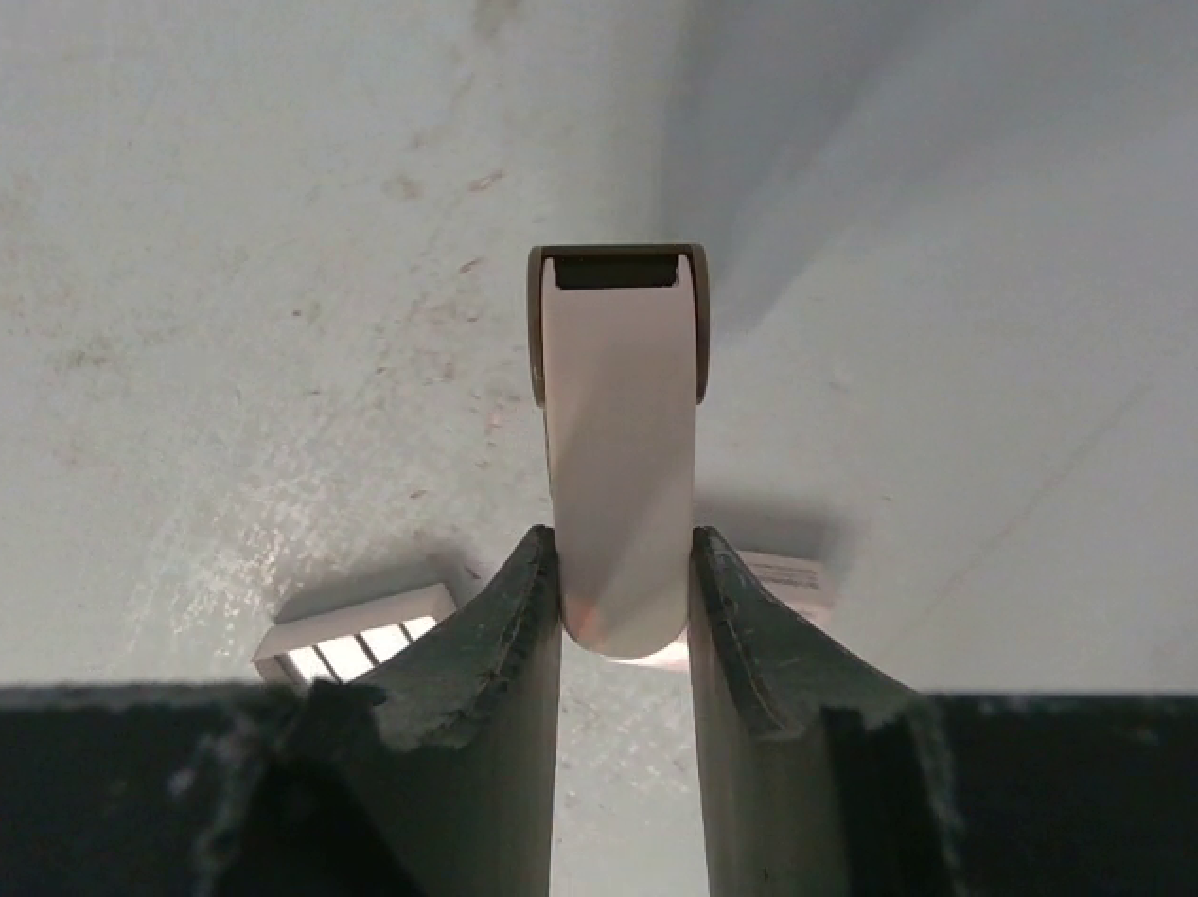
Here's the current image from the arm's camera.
Let's figure out how wide the stapler is. (Unit: metres) Roughly is fine.
=> 0.02 m
What distance is the tray from the camera at?
(1) 0.47 m (2) 0.22 m
=> (2) 0.22 m
Could you tell me how long the stapler is in the real world?
(1) 0.02 m (2) 0.01 m (3) 0.04 m (4) 0.07 m
=> (4) 0.07 m
